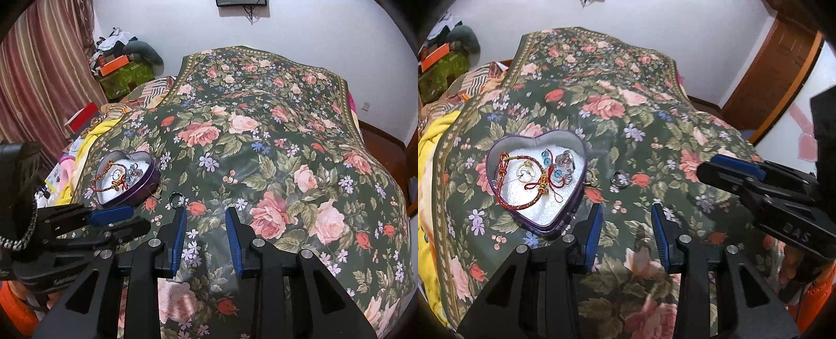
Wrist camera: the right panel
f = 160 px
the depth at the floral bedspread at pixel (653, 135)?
Its depth is about 8.5 inches.

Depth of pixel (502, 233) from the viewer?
Close to 3.9 inches.

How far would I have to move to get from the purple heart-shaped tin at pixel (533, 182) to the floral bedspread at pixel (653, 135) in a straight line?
I get 6.3 inches.

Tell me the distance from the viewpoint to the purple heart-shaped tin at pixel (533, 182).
Estimated at 4.7 inches.

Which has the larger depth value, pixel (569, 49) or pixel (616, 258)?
Pixel (569, 49) is the more distant one.

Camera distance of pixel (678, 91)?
The depth is 25.8 inches.

